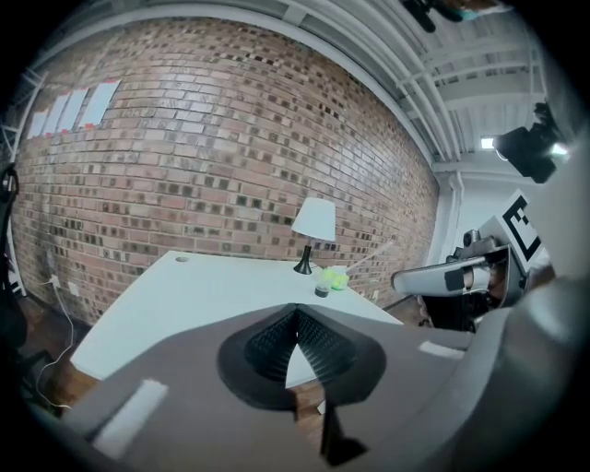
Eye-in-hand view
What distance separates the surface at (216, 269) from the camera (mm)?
About 497 mm from the camera.
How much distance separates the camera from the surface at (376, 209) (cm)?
Depth: 109.9 cm.
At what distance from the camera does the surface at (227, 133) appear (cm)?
Approximately 54.3 cm.
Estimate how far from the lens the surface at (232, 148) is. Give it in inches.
Looks like 22.6 in.
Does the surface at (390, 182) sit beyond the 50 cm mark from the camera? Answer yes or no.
Yes.
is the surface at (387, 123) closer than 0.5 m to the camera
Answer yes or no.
No.
